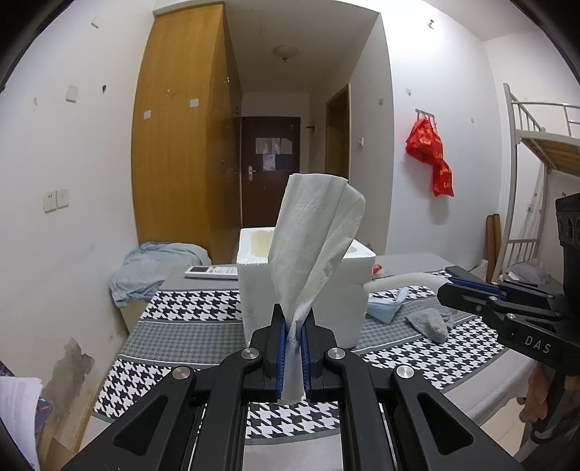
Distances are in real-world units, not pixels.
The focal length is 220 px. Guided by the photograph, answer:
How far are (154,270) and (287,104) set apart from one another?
362.8cm

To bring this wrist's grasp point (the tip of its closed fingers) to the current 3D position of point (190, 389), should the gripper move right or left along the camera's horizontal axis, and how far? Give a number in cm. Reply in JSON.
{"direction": "left", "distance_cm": 3.3}

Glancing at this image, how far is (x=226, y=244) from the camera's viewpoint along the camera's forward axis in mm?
2214

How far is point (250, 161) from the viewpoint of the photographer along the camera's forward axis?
363.5 cm

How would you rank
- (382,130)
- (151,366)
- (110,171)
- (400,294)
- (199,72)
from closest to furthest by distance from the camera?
(151,366), (400,294), (110,171), (199,72), (382,130)

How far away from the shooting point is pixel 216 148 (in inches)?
62.66

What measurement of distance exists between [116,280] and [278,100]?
3786 mm

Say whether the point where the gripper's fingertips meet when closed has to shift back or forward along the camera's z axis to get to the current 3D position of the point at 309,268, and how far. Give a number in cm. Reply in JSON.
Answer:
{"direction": "back", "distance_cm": 3.1}

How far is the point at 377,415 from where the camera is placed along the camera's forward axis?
0.152ft

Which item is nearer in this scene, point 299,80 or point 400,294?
point 400,294

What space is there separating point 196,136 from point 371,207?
4.719ft

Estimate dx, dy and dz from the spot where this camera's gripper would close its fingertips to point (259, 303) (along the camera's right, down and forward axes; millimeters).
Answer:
(-40, 28, 135)

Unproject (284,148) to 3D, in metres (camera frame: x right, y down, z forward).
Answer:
(-0.130, -1.834, 3.640)

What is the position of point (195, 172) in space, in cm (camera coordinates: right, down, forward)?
(-62.6, -52.1, 129.9)

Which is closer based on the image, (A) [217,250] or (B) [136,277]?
(B) [136,277]

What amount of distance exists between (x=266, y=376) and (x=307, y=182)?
8.1 centimetres

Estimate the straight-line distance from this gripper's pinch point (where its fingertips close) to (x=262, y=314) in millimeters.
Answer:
152

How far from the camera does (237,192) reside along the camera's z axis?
3.35m

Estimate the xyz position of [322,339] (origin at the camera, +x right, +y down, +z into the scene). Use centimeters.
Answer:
(1.3, 3.7, 8.9)

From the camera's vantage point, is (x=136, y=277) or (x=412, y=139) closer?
(x=136, y=277)

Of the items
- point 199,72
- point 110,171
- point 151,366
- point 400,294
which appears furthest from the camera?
point 199,72

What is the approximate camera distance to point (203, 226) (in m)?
1.43

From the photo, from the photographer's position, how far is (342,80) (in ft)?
6.39

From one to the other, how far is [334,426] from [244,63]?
132.73 inches

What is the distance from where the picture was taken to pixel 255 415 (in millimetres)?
215

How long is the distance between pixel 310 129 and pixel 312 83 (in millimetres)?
833

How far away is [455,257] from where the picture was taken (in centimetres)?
171.9
